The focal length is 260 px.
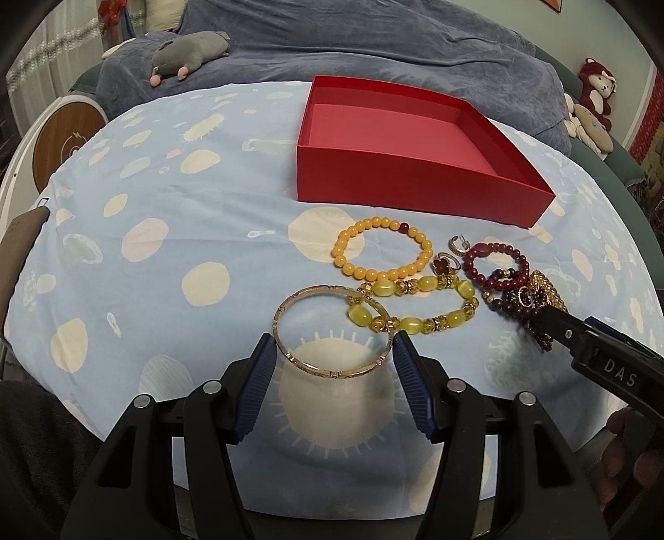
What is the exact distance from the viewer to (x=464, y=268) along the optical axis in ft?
0.560

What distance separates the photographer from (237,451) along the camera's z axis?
0.096 metres

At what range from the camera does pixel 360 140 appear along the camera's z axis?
258mm

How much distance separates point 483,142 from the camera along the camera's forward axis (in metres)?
0.274

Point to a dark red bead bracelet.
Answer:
(494,266)

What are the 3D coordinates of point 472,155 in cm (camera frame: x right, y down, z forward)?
(18.6, -15.2, 27.7)

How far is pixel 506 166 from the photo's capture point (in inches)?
9.28

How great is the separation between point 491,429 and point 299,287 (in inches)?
4.88

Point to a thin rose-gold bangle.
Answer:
[332, 330]

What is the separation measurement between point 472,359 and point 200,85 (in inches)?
42.63

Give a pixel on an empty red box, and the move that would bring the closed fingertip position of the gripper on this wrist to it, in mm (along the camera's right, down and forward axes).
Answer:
[415, 182], offset (61, -99, 44)

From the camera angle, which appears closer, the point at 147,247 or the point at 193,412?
the point at 193,412

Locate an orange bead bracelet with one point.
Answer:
[382, 249]

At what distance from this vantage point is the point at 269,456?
97 mm

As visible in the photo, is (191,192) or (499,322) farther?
(191,192)

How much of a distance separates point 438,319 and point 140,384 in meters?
0.182

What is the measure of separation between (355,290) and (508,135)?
0.501 meters

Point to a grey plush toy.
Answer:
(189, 54)

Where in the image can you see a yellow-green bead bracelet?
(415, 307)

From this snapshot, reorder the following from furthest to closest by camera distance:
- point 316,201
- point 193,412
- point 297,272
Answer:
point 316,201 > point 297,272 > point 193,412

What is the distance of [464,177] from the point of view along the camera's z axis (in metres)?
0.166

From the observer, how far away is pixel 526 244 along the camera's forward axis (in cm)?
19.3

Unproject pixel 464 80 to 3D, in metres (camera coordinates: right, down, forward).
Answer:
(0.601, -0.862, 0.810)
